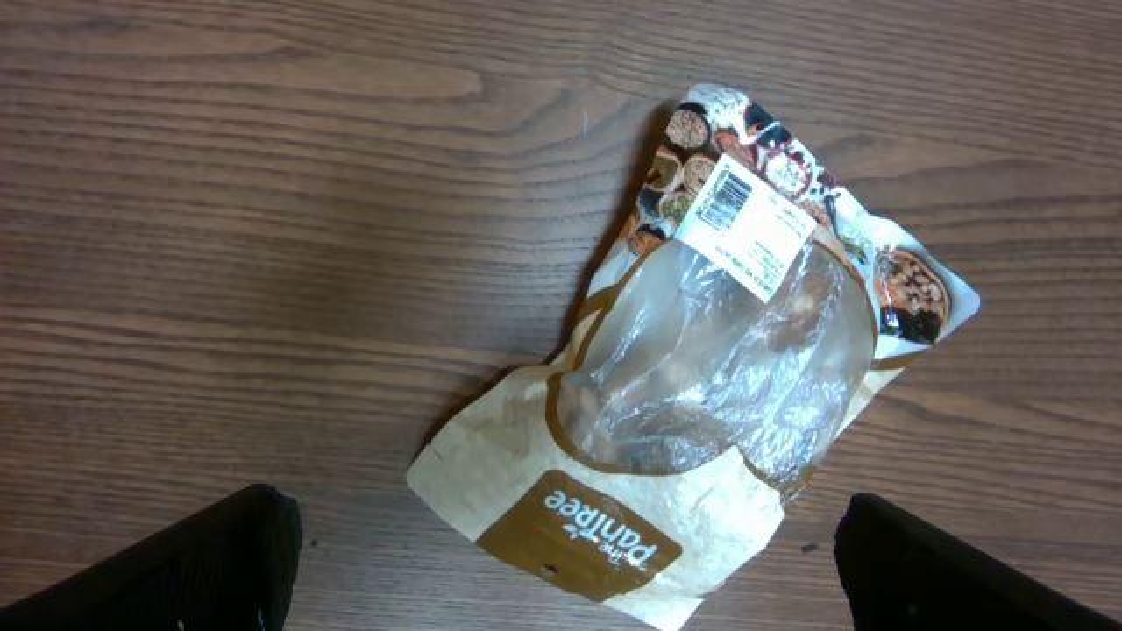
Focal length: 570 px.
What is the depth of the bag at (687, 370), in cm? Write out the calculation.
Actual size ~ 21.2 cm
Edges: (519, 567), (844, 188)
Apparent size = sqrt((844 - 519)**2 + (567 - 188)**2) = 499 px
Depth = focal length * actual size / apparent size = 570 * 21.2 / 499 = 24.2 cm
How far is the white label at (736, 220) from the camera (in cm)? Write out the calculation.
Actual size ~ 4.3 cm
Edges: (700, 194), (791, 260)
Apparent size = sqrt((791 - 700)**2 + (260 - 194)**2) = 112 px
Depth = focal length * actual size / apparent size = 570 * 4.3 / 112 = 21.9 cm
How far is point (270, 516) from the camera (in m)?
0.093
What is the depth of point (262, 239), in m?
0.248
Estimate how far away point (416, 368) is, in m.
0.259
